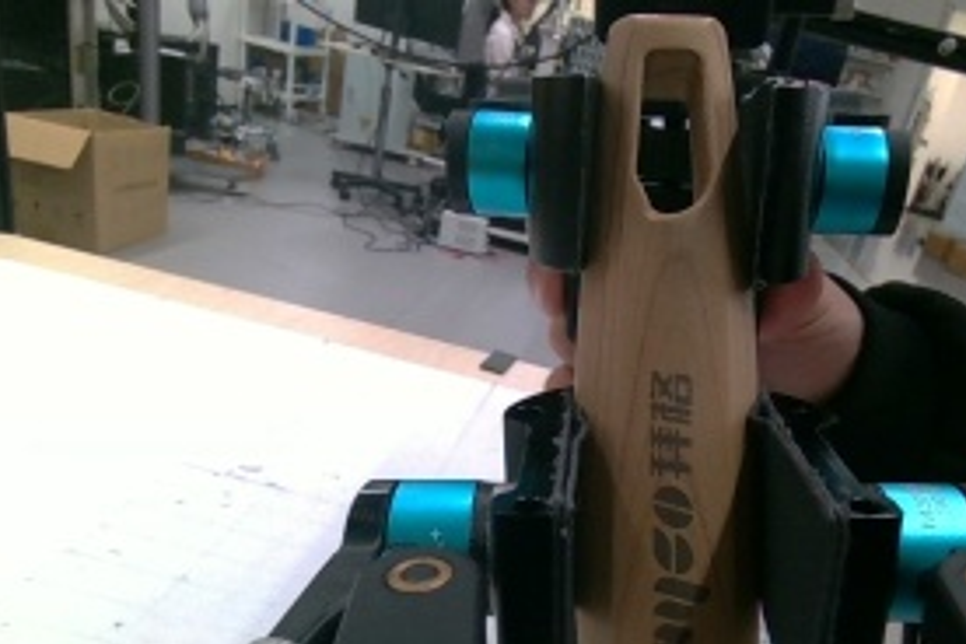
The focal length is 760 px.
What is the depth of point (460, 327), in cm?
245.1
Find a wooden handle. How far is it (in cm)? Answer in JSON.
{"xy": [666, 365], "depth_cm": 8.1}
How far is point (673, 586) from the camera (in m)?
0.083
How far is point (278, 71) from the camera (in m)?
4.155
